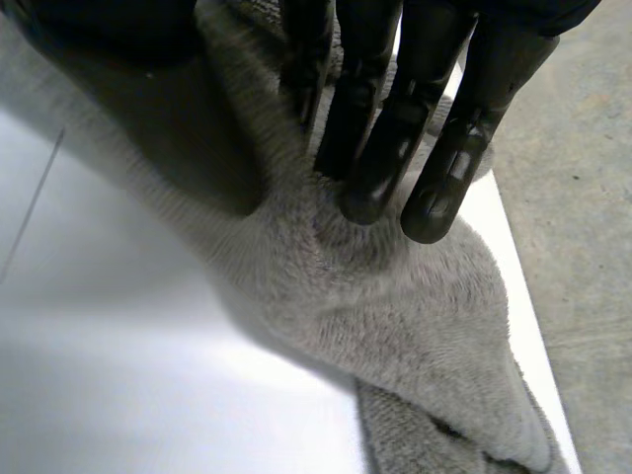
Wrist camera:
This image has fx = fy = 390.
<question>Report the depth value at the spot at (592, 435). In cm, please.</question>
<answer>The camera is 42.7 centimeters from the spot at (592, 435).</answer>
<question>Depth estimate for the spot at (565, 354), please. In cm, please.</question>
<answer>It's 47.1 centimeters away.</answer>
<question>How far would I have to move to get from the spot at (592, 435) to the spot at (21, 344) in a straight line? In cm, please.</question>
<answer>Just about 53.8 centimeters.</answer>
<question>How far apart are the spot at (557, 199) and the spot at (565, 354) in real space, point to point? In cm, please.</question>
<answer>approx 20.9 centimeters</answer>
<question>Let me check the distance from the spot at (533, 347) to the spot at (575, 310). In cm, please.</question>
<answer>Estimated: 7.5 centimeters.</answer>
